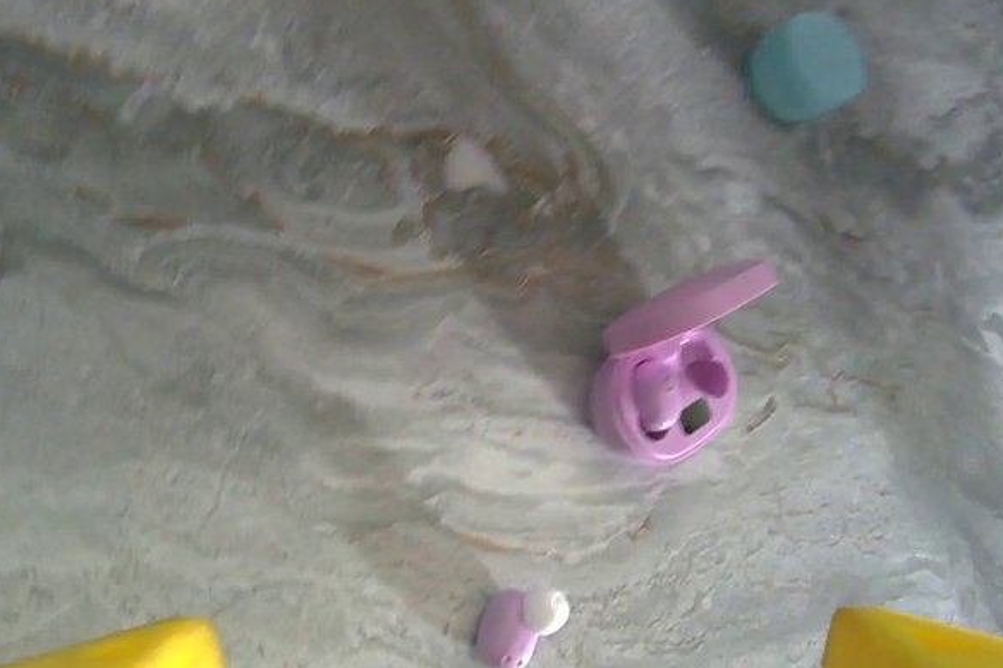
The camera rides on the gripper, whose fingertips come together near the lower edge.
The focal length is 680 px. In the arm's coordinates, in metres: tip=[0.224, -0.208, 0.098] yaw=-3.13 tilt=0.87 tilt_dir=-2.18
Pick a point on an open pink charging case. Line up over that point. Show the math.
Open pink charging case: pixel (665, 395)
Where the gripper would land: (319, 606)
Error right in the picture ≈ 0.096 m
Error up in the picture ≈ 0.059 m
Picture right, in the arm's axes = (cos(yaw), sin(yaw)) = (cos(-3.13), sin(-3.13)) = (-1.000, -0.012)
Picture up, in the arm's axes = (-sin(yaw), cos(yaw)) = (0.012, -1.000)
Move = error right * picture right + error up * picture up = 0.096 * (-1.000, -0.012) + 0.059 * (0.012, -1.000) = (-0.095, -0.060) m
New position = tip + move = (0.224, -0.208) + (-0.095, -0.060) = (0.129, -0.268) m
Distance to move = sqrt((-0.095)^2 + (-0.060)^2) = 0.112 m
Lined up to begin with (within 0.02 m)? 0.112 >= 0.02, so no
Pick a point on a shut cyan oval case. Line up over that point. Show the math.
Shut cyan oval case: pixel (806, 66)
Where the gripper would land: (319, 606)
Error right in the picture ≈ 0.184 m
Error up in the picture ≈ 0.211 m
Picture right, in the arm's axes = (cos(yaw), sin(yaw)) = (cos(-3.13), sin(-3.13)) = (-1.000, -0.012)
Picture up, in the arm's axes = (-sin(yaw), cos(yaw)) = (0.012, -1.000)
Move = error right * picture right + error up * picture up = 0.184 * (-1.000, -0.012) + 0.211 * (0.012, -1.000) = (-0.181, -0.213) m
New position = tip + move = (0.224, -0.208) + (-0.181, -0.213) = (0.043, -0.421) m
Distance to move = sqrt((-0.181)^2 + (-0.213)^2) = 0.280 m
Lined up to begin with (within 0.02 m)? 0.280 >= 0.02, so no
